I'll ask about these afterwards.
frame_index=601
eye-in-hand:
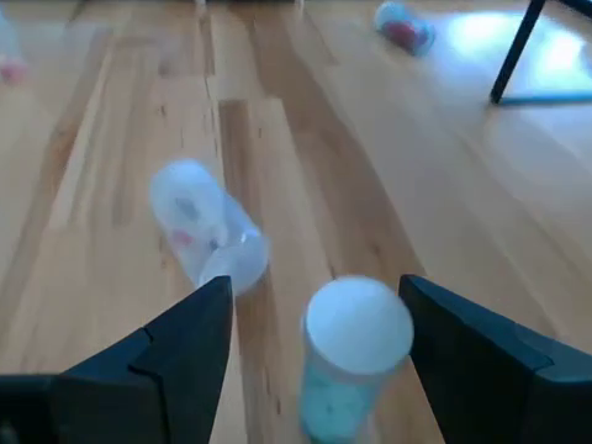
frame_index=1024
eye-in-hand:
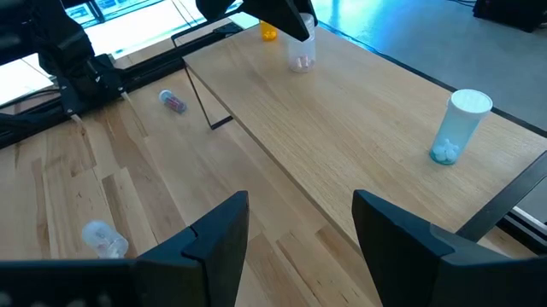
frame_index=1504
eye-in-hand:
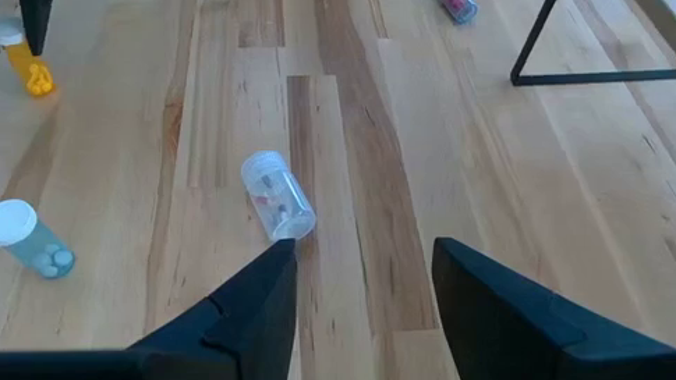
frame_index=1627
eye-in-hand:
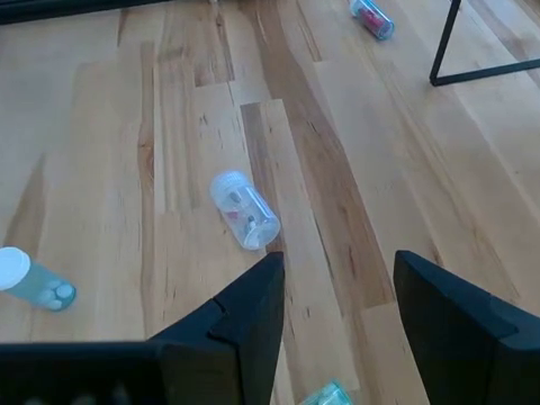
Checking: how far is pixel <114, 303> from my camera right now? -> 11.2 in.
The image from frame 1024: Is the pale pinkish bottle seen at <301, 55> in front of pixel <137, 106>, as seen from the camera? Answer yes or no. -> Yes.
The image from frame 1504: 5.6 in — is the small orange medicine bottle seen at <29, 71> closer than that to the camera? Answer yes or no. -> No.
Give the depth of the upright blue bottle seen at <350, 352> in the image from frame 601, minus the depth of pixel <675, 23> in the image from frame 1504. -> -5.6 in.
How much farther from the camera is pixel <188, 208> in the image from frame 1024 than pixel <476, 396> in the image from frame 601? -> 13.3 in.
